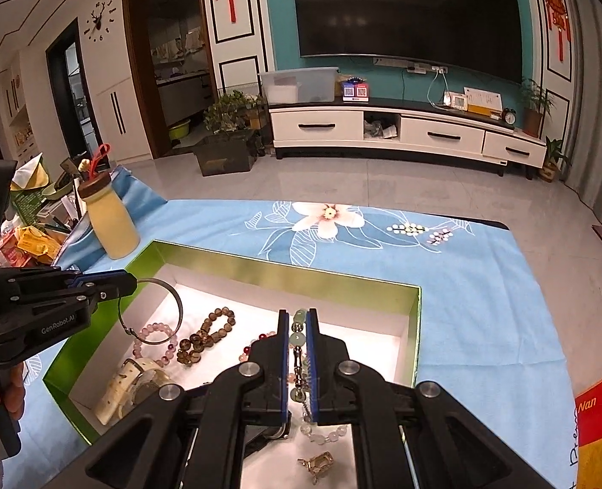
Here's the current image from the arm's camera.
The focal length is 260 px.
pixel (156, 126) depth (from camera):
2.20 meters.
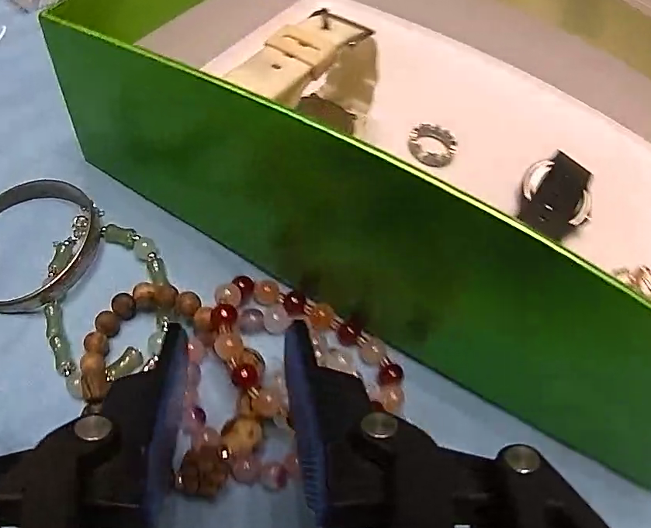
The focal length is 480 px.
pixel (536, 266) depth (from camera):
0.10 meters.
